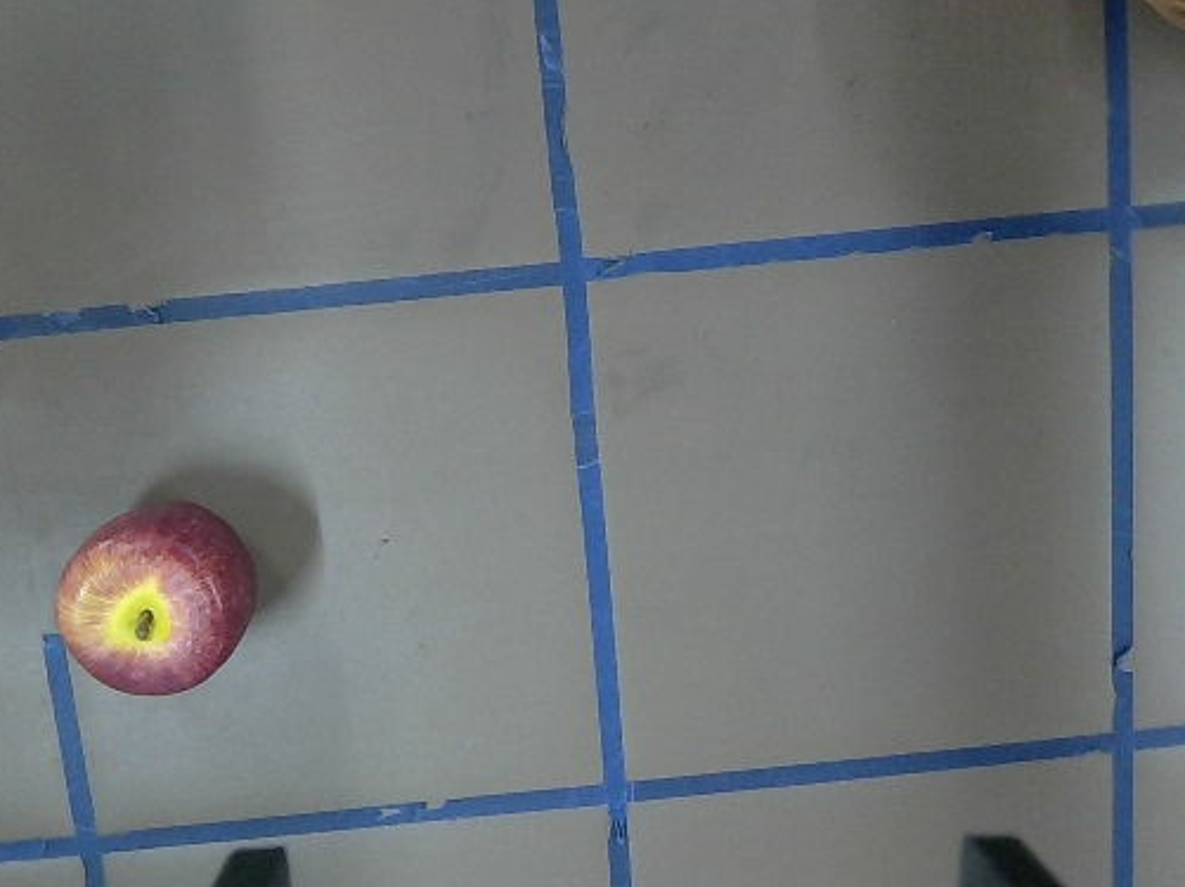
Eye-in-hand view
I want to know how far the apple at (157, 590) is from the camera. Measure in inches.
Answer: 17 inches.
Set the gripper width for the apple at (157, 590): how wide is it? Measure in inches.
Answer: 3 inches.
